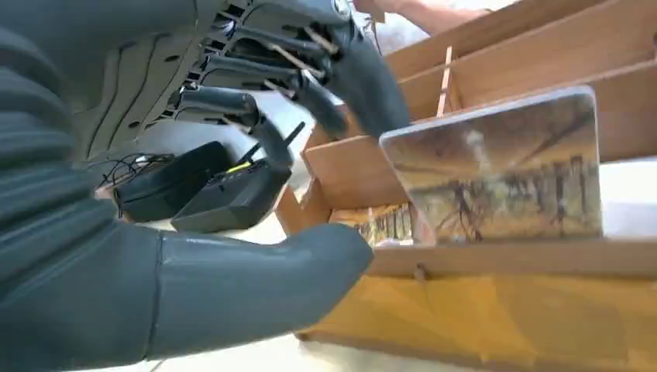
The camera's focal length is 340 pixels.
Calculate the distance from point (522, 286) to point (510, 197). (Unit: inches)
1.6 inches.
Is it point (146, 178) or point (560, 48) that's closer to the camera?
Point (560, 48).
What's the straight distance from point (146, 178) over to point (135, 153), in inches?
15.6 inches.
